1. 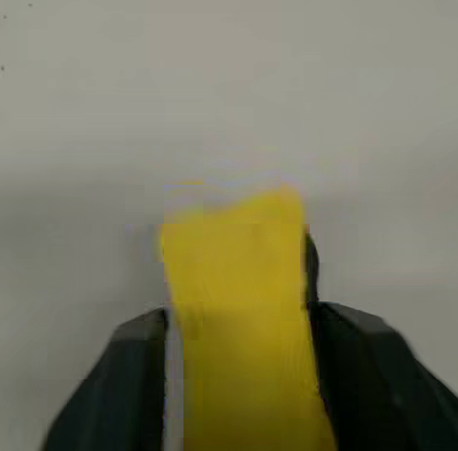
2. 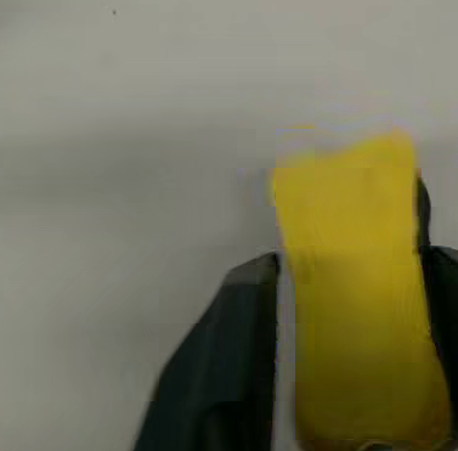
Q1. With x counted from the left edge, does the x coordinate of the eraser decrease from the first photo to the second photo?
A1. No.

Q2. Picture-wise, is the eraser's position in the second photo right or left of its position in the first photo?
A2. Right.

